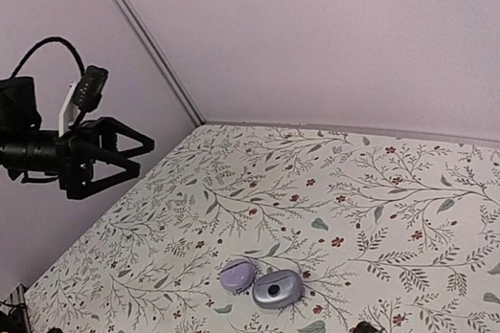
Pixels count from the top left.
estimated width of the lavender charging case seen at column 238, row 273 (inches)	1.9
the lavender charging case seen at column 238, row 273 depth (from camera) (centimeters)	42.6
